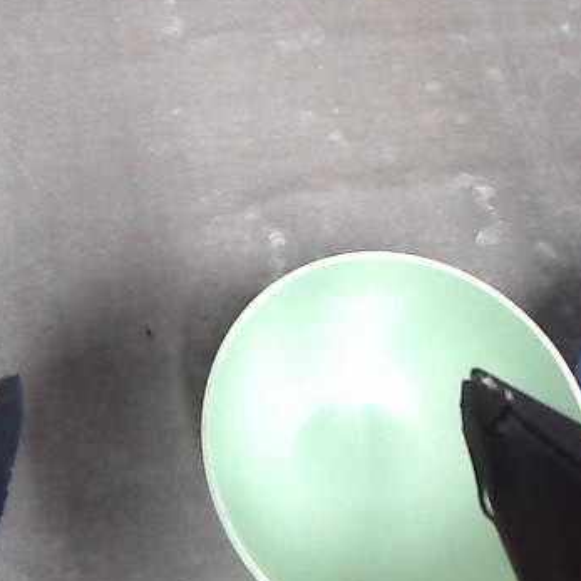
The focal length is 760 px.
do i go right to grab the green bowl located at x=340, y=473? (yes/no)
yes

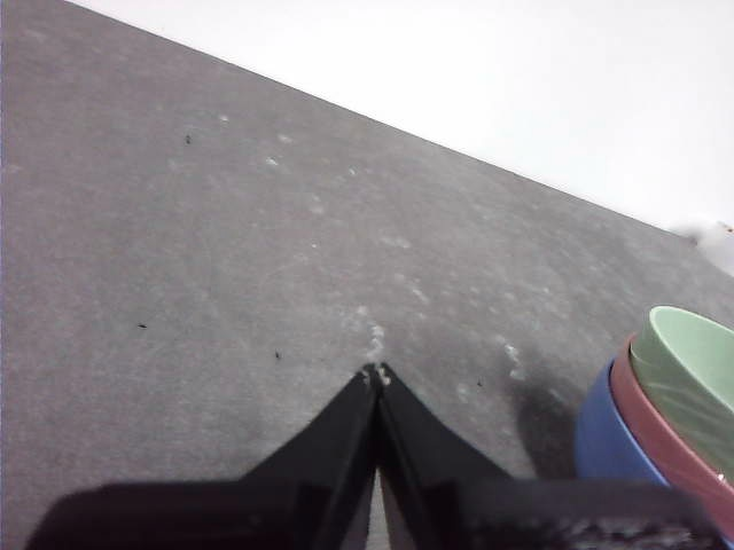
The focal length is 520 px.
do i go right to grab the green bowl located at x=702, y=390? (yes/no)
yes

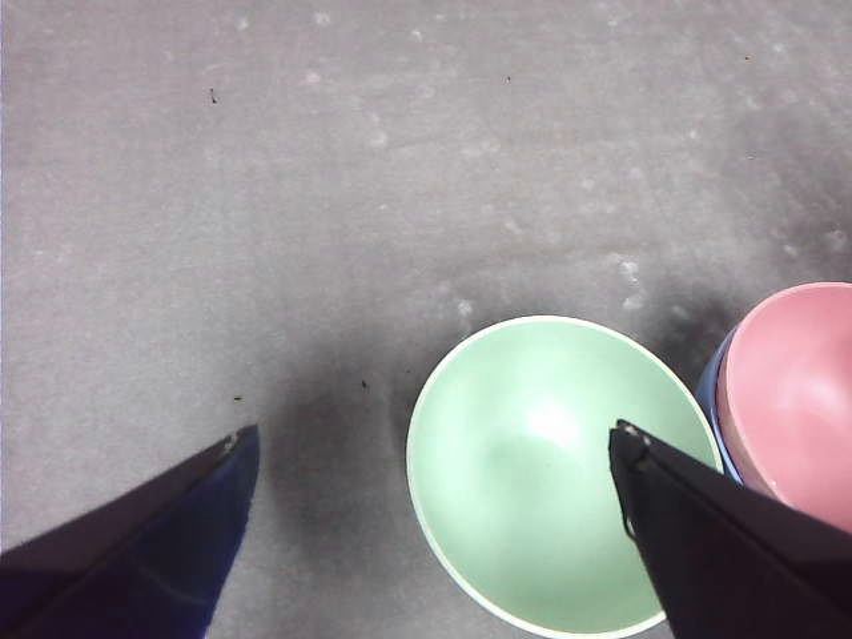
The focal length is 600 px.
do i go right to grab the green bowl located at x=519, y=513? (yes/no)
yes

